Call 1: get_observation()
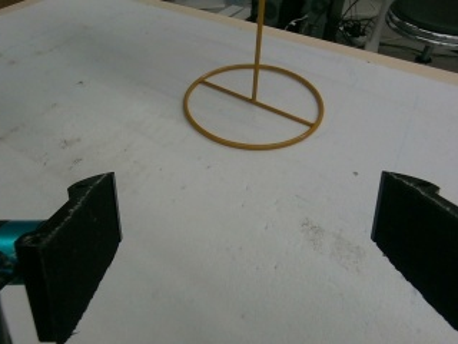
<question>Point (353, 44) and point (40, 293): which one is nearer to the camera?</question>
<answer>point (40, 293)</answer>
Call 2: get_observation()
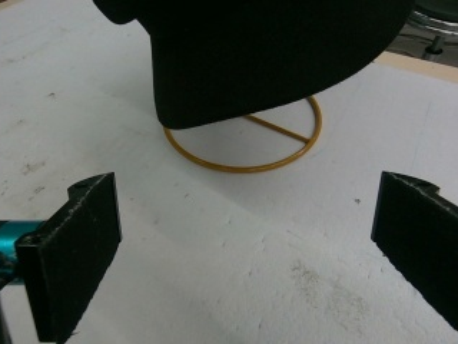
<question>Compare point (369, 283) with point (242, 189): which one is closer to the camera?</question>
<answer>point (369, 283)</answer>
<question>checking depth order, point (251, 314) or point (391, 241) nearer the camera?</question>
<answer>point (391, 241)</answer>
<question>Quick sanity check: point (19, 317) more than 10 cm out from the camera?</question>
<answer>yes</answer>
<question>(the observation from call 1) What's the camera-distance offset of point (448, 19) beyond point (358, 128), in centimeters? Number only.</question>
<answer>56.4</answer>
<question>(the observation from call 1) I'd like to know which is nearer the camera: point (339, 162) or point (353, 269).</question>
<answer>point (353, 269)</answer>
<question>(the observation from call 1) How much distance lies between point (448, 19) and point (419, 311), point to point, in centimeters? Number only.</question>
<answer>98.9</answer>
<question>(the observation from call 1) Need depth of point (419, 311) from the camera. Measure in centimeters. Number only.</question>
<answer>20.8</answer>
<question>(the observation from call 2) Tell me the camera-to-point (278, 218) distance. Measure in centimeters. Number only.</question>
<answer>23.6</answer>
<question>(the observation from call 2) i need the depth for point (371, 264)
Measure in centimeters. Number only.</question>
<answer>21.3</answer>
